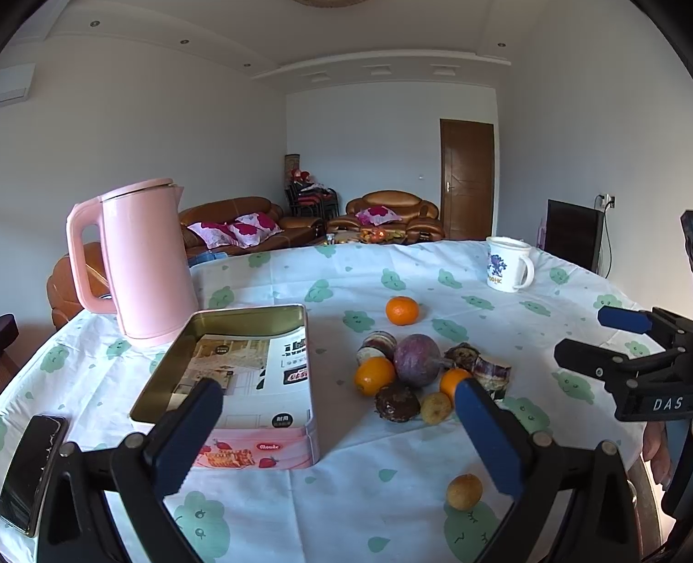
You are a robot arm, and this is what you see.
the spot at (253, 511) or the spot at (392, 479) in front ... spot at (253, 511)
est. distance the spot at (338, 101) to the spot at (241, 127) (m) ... 1.7
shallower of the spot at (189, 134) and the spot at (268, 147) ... spot at (189, 134)
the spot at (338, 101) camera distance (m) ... 4.0
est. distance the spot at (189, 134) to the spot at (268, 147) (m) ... 1.7
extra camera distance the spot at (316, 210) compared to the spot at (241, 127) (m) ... 0.8
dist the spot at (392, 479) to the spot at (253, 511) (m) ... 0.1
